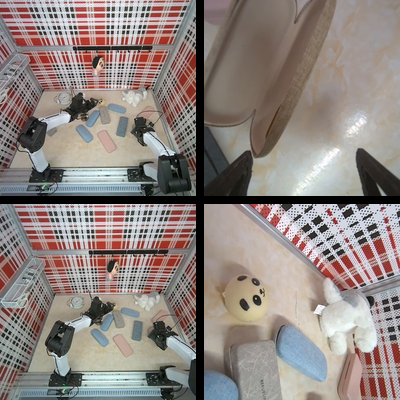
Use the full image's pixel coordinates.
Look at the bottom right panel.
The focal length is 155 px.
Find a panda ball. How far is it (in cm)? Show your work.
Pixel: (245, 297)
Edges: (226, 285), (267, 311)
Size in the image = √((267 − 226)² + (311 − 285)²) = 49 px
Actual size ≈ 6.6 cm
Depth = focal length × actual size ÷ size in the image = 155 × 6.6 ÷ 49 = 20.9 cm
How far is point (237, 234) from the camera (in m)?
0.271
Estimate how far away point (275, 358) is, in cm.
23.4
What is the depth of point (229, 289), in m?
0.215
